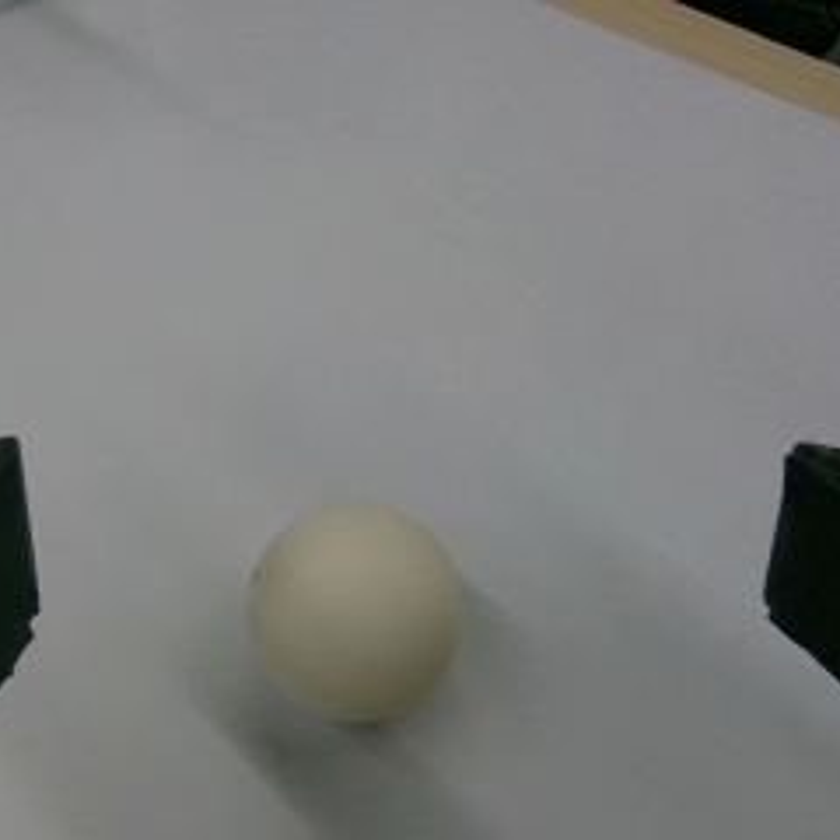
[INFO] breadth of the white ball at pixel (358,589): 3.7 centimetres
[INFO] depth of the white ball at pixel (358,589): 12.6 centimetres
